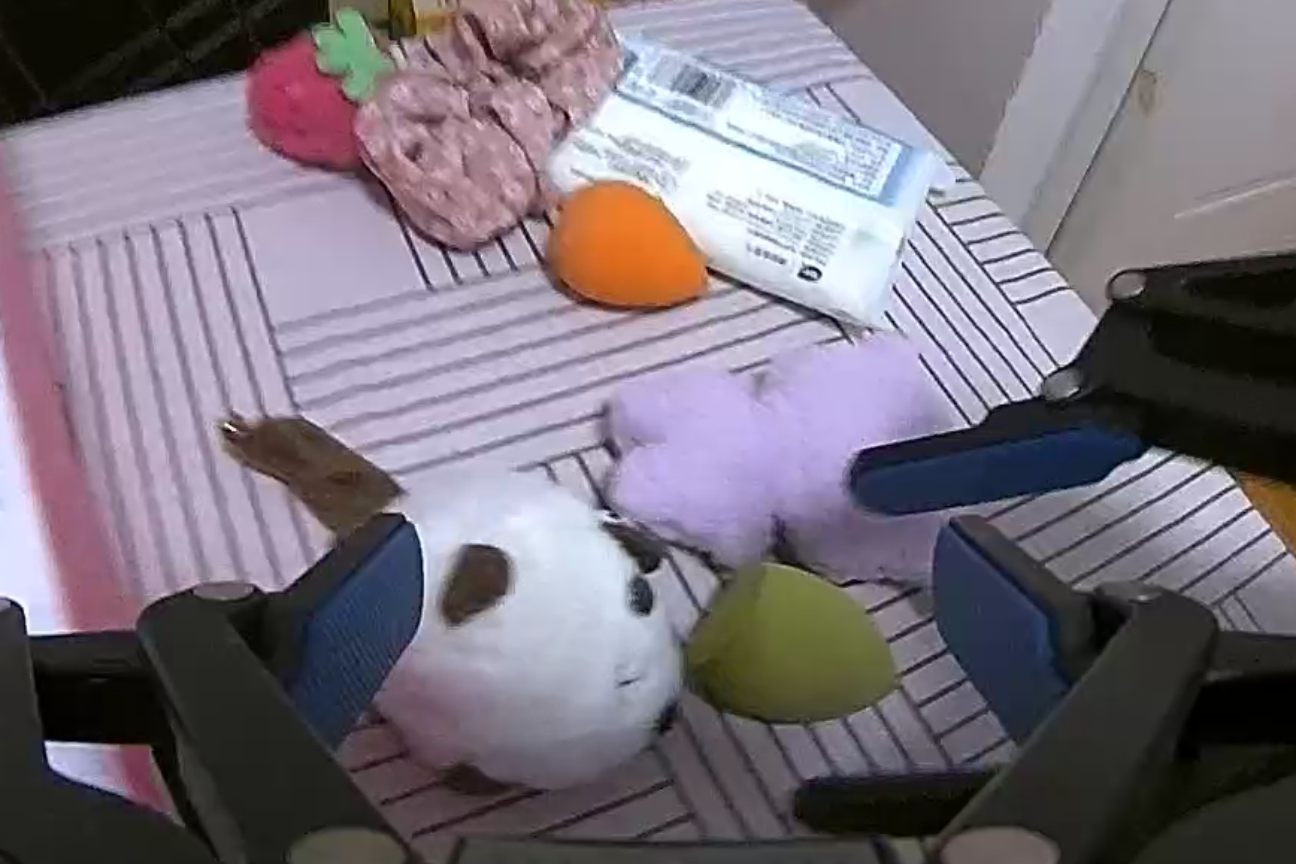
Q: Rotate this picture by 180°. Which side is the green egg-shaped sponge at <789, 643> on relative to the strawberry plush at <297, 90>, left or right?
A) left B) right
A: A
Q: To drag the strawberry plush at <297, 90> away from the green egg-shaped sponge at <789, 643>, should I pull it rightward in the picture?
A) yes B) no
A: B
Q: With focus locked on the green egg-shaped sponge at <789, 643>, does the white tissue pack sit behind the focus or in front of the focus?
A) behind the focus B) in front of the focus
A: A
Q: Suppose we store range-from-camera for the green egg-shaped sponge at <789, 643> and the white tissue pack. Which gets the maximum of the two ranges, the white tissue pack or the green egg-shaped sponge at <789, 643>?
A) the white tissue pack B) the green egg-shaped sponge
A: A
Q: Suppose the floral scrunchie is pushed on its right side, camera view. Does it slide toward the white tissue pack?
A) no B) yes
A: A
